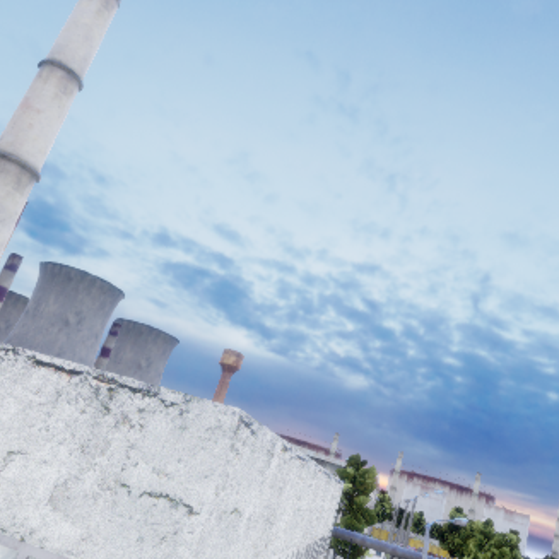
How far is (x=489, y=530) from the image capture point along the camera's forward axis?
75.7 m

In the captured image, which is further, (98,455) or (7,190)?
(7,190)

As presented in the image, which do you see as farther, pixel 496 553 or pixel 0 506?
pixel 496 553

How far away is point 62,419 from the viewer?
9062 millimetres

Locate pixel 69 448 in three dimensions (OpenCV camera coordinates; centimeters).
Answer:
(-336, 276, 884)

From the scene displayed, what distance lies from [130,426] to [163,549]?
6.36 feet

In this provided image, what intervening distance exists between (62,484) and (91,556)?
120cm

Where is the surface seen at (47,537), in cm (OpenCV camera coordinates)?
(-353, 397, 835)

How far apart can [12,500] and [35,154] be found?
82.4 ft

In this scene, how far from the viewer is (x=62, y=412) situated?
911 centimetres

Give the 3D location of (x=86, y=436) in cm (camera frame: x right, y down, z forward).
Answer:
(-309, 257, 887)

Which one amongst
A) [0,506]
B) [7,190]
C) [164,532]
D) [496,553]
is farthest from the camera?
[496,553]

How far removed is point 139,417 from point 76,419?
108 cm

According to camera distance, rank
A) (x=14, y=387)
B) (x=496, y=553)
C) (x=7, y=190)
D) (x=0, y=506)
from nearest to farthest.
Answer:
(x=0, y=506)
(x=14, y=387)
(x=7, y=190)
(x=496, y=553)

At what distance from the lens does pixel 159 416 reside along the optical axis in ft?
28.8

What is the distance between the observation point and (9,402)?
30.7 ft

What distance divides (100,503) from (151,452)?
3.48ft

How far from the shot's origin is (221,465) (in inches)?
327

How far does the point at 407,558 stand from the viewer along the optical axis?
1214 inches

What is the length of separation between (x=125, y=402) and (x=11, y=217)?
2361 centimetres

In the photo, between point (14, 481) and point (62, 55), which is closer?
point (14, 481)

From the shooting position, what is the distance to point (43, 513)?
8501 millimetres

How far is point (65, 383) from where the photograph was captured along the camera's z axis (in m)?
9.30
